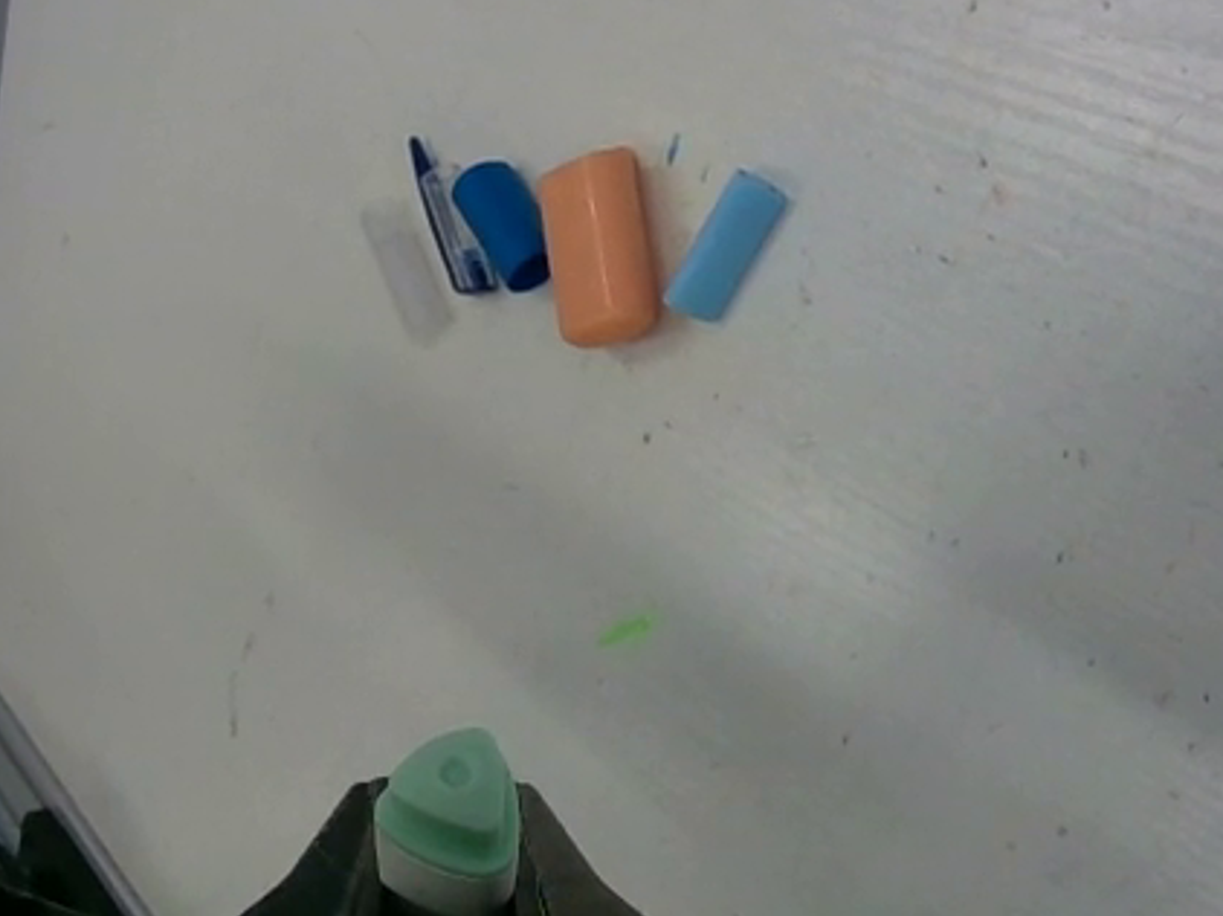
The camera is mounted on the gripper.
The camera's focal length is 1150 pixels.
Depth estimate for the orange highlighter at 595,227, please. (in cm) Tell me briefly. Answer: The z-distance from the camera to the orange highlighter at 595,227 is 24.8 cm.
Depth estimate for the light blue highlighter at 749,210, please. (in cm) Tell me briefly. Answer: The z-distance from the camera to the light blue highlighter at 749,210 is 23.2 cm.
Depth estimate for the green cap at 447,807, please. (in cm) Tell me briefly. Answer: The z-distance from the camera to the green cap at 447,807 is 11.7 cm.
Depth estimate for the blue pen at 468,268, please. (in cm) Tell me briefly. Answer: The z-distance from the camera to the blue pen at 468,268 is 29.3 cm.
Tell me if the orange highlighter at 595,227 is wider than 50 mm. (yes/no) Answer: no
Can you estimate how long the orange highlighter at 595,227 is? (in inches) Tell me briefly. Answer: Measured along its longest side, the orange highlighter at 595,227 is about 1.6 in.
